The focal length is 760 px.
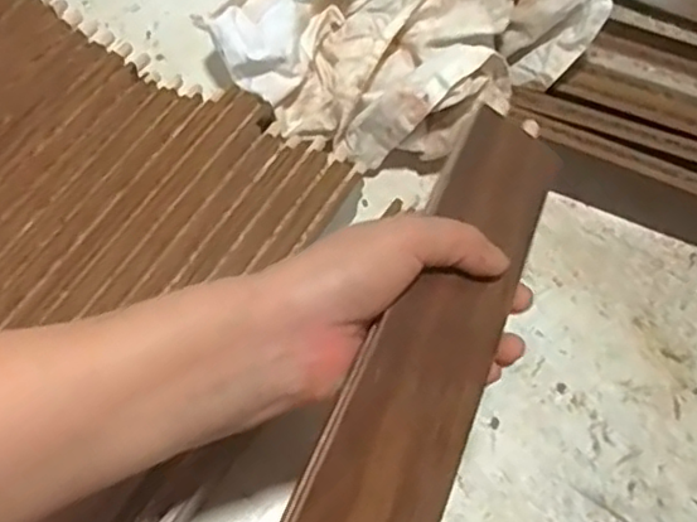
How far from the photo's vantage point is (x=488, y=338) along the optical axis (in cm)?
32.0

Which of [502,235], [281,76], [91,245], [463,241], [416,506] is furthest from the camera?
[281,76]

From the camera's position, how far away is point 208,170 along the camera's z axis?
45.9 cm

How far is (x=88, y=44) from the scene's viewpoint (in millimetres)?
493

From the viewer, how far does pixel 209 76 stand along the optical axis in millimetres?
561

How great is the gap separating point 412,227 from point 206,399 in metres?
0.10

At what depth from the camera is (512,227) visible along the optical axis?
359mm

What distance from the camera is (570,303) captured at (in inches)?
19.42

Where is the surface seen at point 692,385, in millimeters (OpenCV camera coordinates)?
(210, 76, 479)

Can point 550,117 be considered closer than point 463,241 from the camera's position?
No

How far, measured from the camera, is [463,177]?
1.176 ft

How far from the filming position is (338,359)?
0.969 feet

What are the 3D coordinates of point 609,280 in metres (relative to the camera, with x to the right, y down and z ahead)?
(0.170, 0.013, 0.506)

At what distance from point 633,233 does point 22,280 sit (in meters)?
0.39

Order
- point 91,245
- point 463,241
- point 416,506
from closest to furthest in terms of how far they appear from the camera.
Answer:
point 416,506
point 463,241
point 91,245

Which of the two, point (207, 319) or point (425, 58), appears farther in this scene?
point (425, 58)

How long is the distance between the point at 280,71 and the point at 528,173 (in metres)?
0.19

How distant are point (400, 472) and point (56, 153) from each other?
0.991 ft

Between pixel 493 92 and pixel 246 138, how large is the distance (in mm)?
157

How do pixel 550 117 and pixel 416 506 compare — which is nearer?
pixel 416 506

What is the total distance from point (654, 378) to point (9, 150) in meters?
0.42

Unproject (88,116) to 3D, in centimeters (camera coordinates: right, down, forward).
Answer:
(-16.4, -9.1, 47.0)

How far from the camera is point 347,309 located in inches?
11.38
